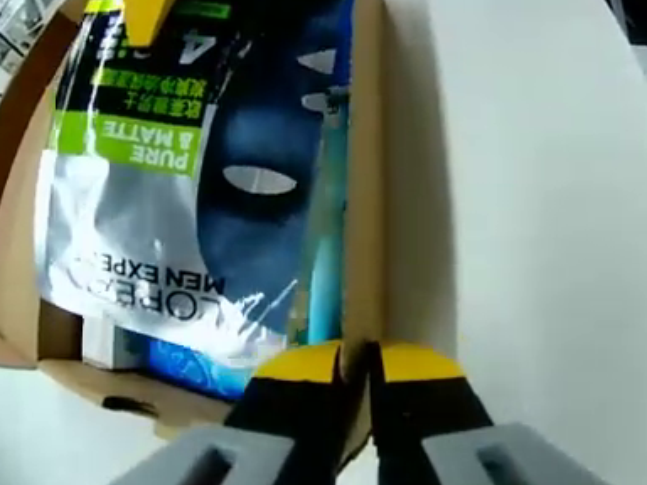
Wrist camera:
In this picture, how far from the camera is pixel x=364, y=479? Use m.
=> 0.156
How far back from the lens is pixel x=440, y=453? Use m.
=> 0.057
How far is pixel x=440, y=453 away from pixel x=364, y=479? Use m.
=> 0.130
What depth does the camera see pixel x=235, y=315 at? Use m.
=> 0.121
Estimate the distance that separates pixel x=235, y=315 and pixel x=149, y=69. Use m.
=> 0.096
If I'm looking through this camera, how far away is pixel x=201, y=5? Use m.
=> 0.111
